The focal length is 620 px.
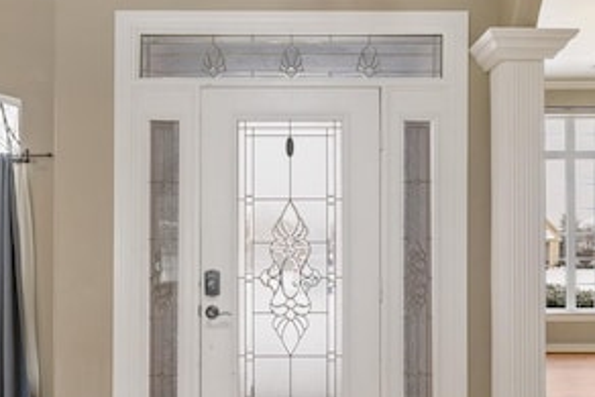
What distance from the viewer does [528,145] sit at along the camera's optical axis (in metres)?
3.17

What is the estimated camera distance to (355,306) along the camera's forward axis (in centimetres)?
334

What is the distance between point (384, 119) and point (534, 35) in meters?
0.84

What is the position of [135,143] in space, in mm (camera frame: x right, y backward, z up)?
(-874, -3367, 288)

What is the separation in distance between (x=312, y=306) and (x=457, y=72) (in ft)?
4.89

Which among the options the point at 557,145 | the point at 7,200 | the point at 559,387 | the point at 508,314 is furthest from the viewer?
the point at 557,145

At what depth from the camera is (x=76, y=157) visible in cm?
336

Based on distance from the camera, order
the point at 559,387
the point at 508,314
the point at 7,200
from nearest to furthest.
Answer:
the point at 508,314 < the point at 7,200 < the point at 559,387

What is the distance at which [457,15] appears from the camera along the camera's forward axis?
11.3 feet

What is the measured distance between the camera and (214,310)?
10.9ft

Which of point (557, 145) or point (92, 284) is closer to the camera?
point (92, 284)

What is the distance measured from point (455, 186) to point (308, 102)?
0.91 meters

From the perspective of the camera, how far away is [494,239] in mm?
3267

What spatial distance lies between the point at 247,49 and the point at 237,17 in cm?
18

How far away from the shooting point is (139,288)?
10.9ft

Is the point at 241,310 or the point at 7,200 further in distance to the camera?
the point at 7,200

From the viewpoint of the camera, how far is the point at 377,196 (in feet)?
11.1

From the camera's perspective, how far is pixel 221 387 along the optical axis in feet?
10.8

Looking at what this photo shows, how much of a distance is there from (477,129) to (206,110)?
4.82 feet

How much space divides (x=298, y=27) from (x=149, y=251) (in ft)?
4.78

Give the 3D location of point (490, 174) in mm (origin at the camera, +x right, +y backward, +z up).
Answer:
(1031, -3357, 123)

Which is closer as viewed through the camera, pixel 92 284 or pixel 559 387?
pixel 92 284

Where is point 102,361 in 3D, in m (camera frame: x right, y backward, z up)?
(-1.05, -3.27, -0.88)
